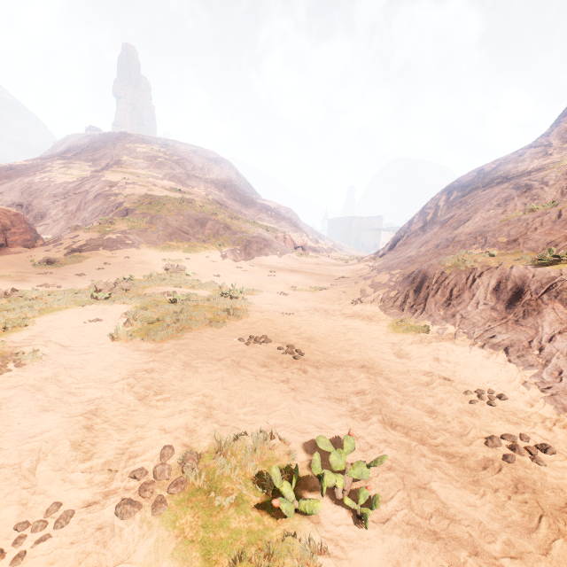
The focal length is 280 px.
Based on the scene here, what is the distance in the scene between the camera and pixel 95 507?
270 centimetres

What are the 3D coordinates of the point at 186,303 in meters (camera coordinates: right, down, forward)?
(-3.55, 0.73, 10.38)

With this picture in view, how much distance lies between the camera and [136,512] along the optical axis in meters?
2.66

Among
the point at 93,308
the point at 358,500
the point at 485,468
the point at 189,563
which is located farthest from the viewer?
the point at 93,308

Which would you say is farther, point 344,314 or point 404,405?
point 344,314

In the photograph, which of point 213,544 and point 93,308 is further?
point 93,308

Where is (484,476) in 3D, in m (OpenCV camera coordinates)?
(2.40, 2.30, 3.39)

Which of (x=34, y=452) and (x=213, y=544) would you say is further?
(x=34, y=452)

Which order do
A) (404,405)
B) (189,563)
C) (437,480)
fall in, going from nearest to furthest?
(189,563)
(437,480)
(404,405)

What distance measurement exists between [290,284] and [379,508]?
1384 cm

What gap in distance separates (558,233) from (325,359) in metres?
9.05

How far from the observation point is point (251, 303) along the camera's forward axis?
36.5ft

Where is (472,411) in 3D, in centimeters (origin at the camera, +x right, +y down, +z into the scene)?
(312, 211, 468)

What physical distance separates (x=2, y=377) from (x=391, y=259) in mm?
23687

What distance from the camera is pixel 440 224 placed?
22281 millimetres

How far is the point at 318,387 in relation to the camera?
5.17 metres

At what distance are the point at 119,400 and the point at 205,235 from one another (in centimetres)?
2537

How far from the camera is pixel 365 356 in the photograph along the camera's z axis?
6746 mm

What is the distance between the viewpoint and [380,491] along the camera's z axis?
10.2 ft

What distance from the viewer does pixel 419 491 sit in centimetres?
312

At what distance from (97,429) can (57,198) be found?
4442 cm

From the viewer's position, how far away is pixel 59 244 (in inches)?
788

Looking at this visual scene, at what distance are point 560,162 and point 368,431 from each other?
21.6 meters
